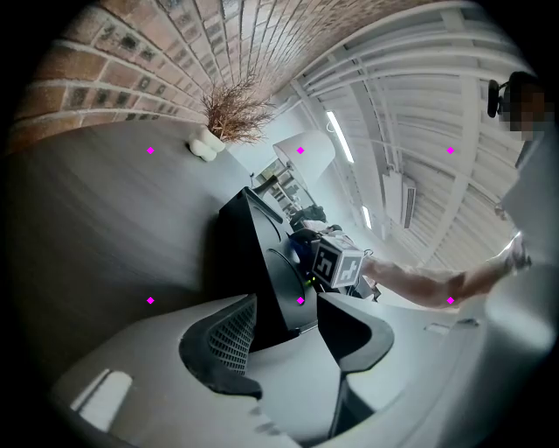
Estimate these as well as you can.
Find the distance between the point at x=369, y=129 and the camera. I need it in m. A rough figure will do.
Approximately 1.7 m
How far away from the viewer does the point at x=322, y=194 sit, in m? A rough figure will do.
Approximately 3.8 m
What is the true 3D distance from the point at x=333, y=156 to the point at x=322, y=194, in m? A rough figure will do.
Approximately 3.6 m
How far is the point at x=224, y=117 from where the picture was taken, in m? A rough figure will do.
Approximately 0.3 m
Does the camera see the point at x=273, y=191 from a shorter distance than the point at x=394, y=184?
No
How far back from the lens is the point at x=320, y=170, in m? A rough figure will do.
Approximately 0.4 m
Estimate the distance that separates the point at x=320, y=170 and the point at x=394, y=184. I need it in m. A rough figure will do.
Approximately 2.6 m
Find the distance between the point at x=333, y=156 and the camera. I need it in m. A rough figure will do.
Approximately 0.4 m
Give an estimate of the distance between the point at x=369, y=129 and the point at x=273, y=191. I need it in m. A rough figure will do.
Approximately 2.7 m
